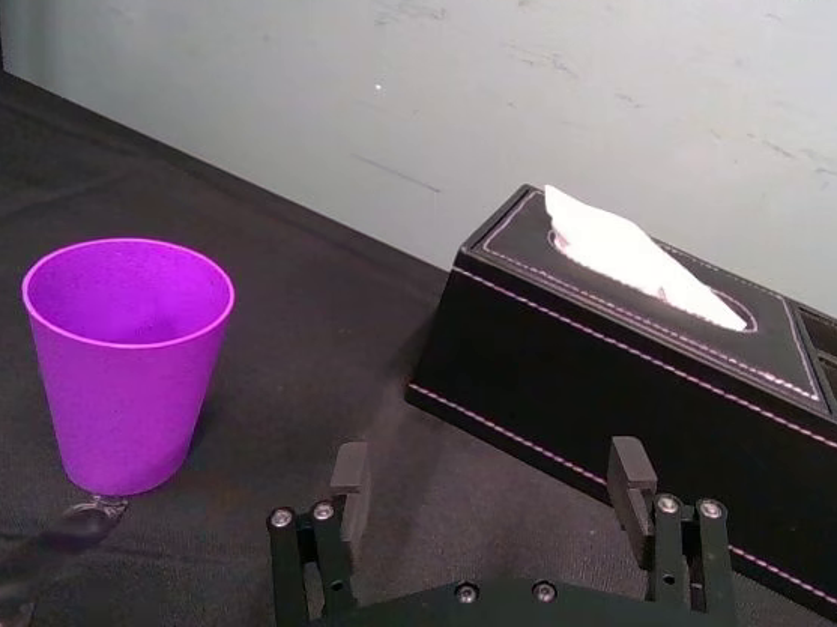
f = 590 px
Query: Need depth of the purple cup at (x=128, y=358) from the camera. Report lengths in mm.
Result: approximately 177 millimeters
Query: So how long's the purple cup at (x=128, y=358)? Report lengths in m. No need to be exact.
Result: approximately 0.09 meters
